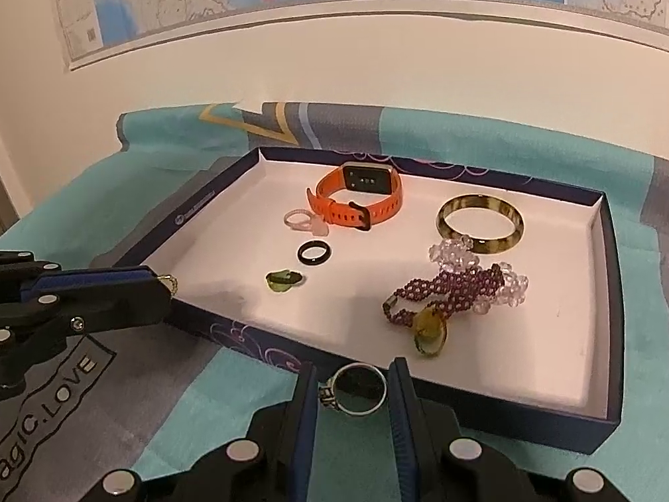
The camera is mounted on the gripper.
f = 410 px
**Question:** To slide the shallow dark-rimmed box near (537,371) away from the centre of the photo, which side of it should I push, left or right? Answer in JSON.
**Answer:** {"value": "left"}

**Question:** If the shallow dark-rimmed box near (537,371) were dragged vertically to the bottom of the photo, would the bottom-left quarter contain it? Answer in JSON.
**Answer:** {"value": "no"}

